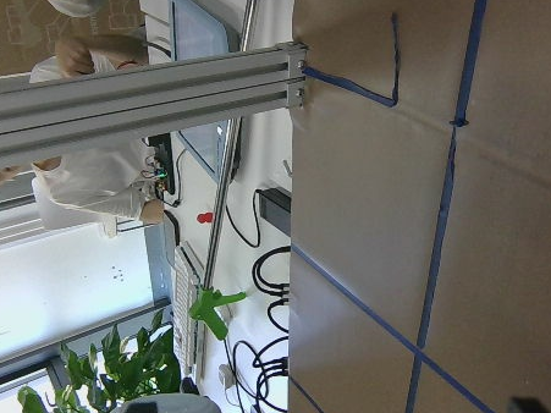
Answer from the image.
I'd like the distance from the camera to the spot at (467, 406). (Unit: cm)
approximately 54.4 centimetres

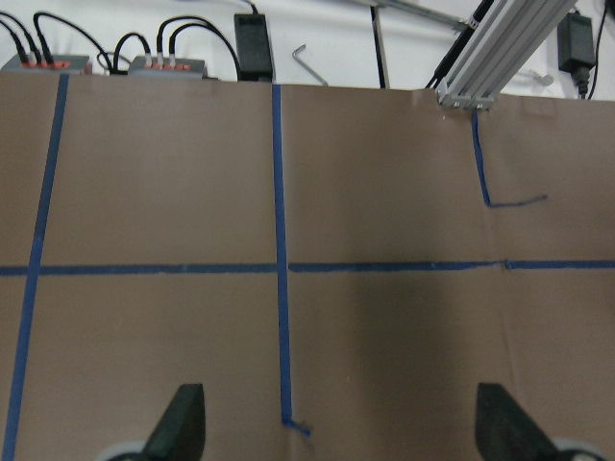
I'd like the distance from the camera to the spot at (588, 280). (Unit: cm)
approximately 51.1 centimetres

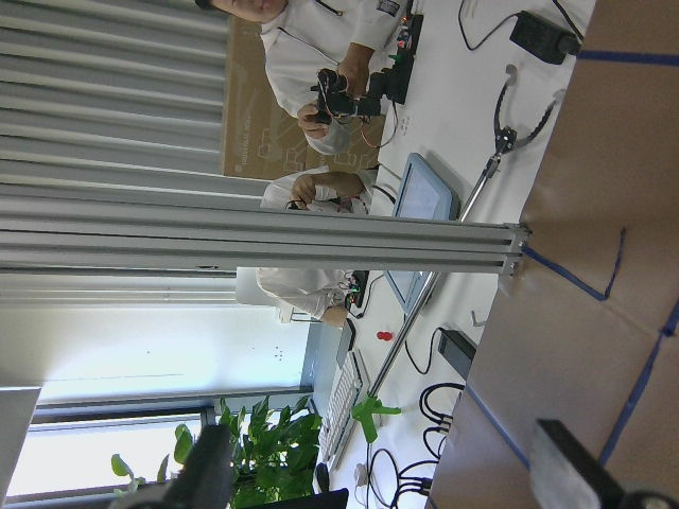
I'd like the distance from the camera to the spot at (609, 158). (Unit: cm)
approximately 51.9 centimetres

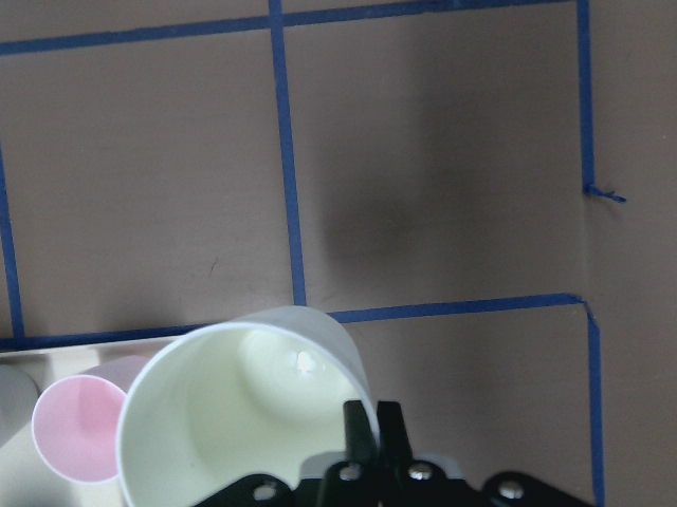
I'd like the distance from the camera to the spot at (186, 214). (Unit: cm)
approximately 40.1 centimetres

